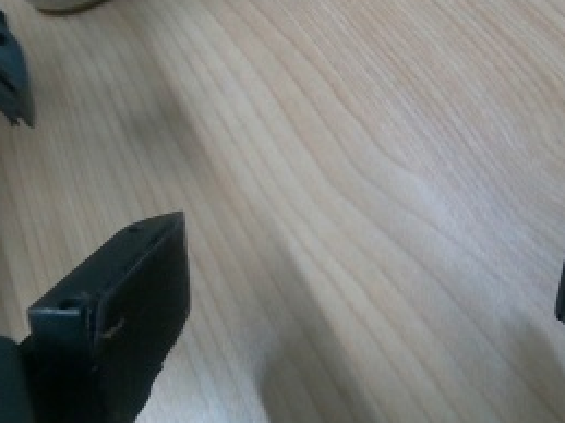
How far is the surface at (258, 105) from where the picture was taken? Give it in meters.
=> 0.165 meters
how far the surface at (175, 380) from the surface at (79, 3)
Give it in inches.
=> 6.8 inches
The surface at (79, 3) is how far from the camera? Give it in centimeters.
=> 21.5 centimeters
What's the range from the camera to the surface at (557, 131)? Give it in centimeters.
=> 13.2 centimeters
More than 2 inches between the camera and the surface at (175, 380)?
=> Yes
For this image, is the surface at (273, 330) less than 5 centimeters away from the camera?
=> No
